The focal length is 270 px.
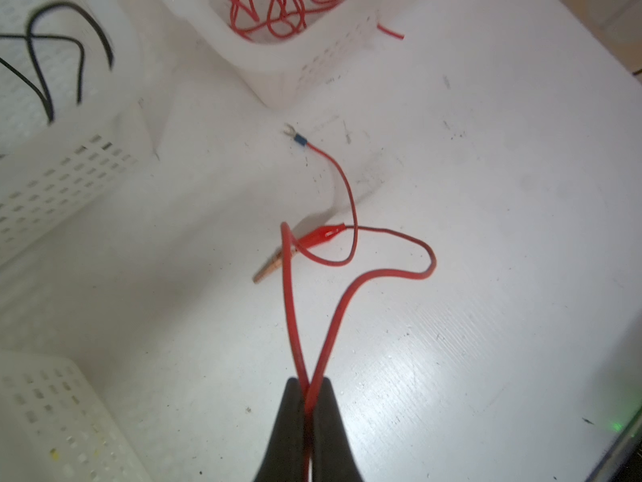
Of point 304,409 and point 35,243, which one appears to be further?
point 35,243

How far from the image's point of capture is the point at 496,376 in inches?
9.24

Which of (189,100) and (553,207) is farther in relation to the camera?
(553,207)

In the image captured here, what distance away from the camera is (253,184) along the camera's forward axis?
0.773ft

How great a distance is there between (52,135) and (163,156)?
111 mm

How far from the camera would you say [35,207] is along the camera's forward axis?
167 mm

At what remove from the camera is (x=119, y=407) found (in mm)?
198

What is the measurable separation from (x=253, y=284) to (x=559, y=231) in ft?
0.937

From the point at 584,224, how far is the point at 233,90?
13.80 inches

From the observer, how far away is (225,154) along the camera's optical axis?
0.237 m

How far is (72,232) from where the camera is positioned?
21.2 centimetres

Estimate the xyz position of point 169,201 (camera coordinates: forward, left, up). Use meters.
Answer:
(0.225, 0.131, 0.032)

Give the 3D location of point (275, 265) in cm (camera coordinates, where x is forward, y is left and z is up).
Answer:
(22.5, 3.9, -1.9)

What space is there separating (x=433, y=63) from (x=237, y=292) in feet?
0.918

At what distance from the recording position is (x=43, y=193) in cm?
15.9

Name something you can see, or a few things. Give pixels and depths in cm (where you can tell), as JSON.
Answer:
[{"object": "table", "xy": [508, 250], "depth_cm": 25.3}, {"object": "baskets", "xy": [325, 58]}, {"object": "red cable", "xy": [431, 263]}]

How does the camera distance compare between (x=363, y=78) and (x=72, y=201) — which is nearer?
(x=72, y=201)

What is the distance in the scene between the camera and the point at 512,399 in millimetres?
233
